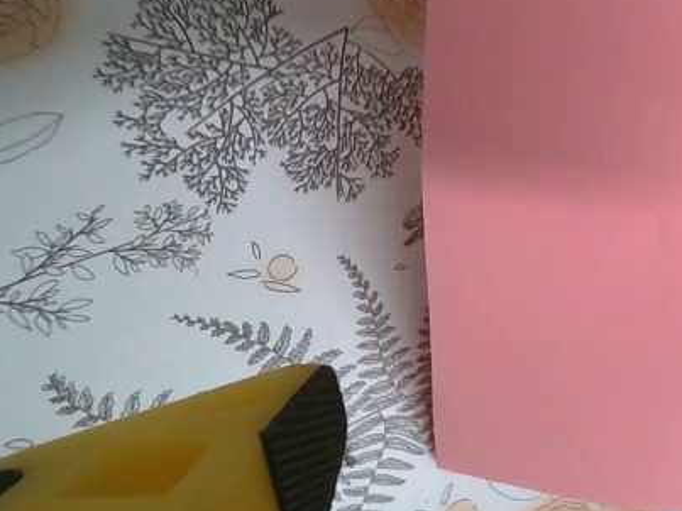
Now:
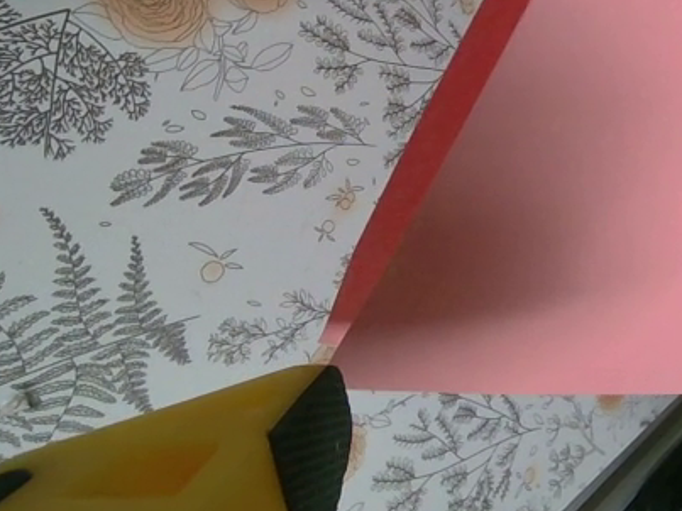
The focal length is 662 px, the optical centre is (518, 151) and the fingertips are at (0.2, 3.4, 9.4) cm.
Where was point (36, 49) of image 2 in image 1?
[319, 80]
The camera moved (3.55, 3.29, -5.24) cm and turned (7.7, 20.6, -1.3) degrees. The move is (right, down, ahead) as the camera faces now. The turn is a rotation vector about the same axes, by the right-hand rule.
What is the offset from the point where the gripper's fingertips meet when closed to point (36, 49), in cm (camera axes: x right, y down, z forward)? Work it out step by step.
Same point in image 1: (319, 80)
Lens distortion: small
Without the rotation = (319, 80) rotated by (-7.7, -20.6, 1.3) degrees = (17, 157)
Parallax in y = 157 - 49 = 108 px
Pixels from centre = 157 - 151 = 6 px
Depth = (focal length · move down - pixels from centre · move ahead) / parallax = (662 · 3.29 - 6 · (-5.24)) / 108 = (2177.98 - (-31.44)) / 108 = 2209.42 / 108 = 20.5 cm
Right of the camera ≈ -15.2 cm
Down from the camera ≈ -3.2 cm
Offset = (right, down, depth) - fingertips = (-15.2, -3.2, 20.5) - (0.2, 3.4, 9.4) = (-15.4, -6.6, 11.1) cm
Would closing now pinch that exact spot? no
